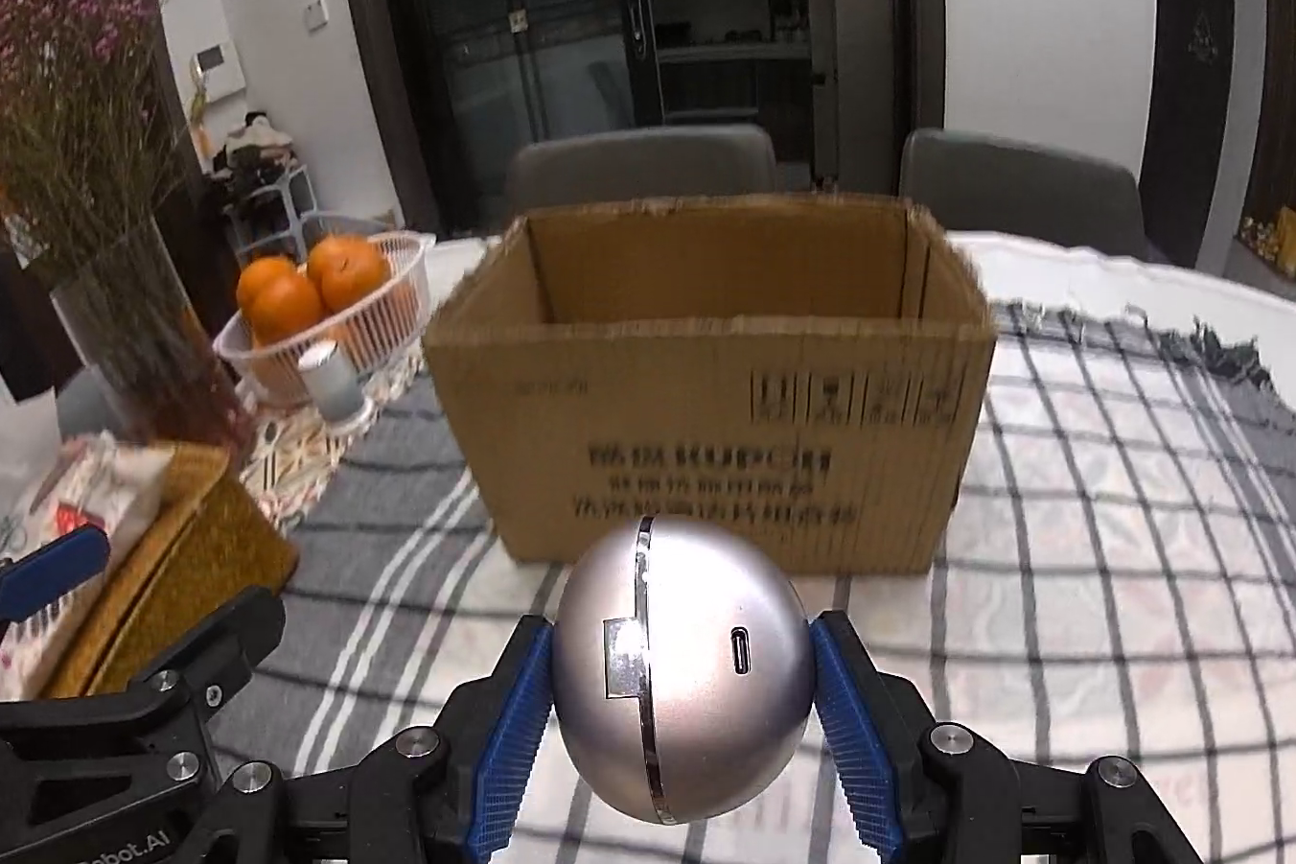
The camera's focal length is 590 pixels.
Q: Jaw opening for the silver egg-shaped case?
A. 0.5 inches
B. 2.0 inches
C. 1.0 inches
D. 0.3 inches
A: B. 2.0 inches
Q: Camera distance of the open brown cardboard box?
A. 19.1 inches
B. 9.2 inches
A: B. 9.2 inches
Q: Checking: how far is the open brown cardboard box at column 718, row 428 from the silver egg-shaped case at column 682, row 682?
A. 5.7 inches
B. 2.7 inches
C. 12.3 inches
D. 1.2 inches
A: A. 5.7 inches
